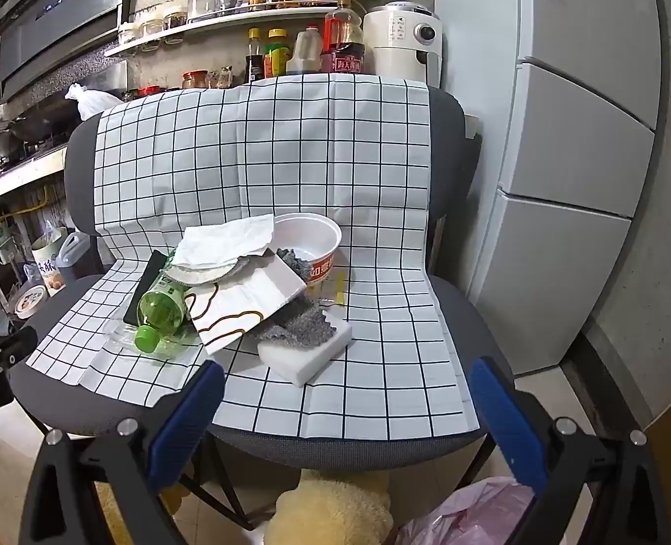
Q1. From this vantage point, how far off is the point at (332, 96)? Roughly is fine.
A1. The distance between the lens and the point at (332, 96) is 47 cm.

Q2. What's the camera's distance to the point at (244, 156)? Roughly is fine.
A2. The distance from the camera to the point at (244, 156) is 48 cm.

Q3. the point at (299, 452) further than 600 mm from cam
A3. no

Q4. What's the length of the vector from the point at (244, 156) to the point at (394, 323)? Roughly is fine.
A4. The Euclidean distance from the point at (244, 156) to the point at (394, 323) measures 37 cm.

